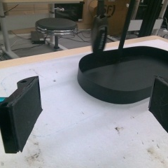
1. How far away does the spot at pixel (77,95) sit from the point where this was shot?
11 inches
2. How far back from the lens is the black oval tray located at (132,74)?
14 inches
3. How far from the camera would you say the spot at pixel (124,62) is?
17 inches
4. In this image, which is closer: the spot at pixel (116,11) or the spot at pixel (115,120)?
the spot at pixel (115,120)
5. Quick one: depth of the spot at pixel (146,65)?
17 inches
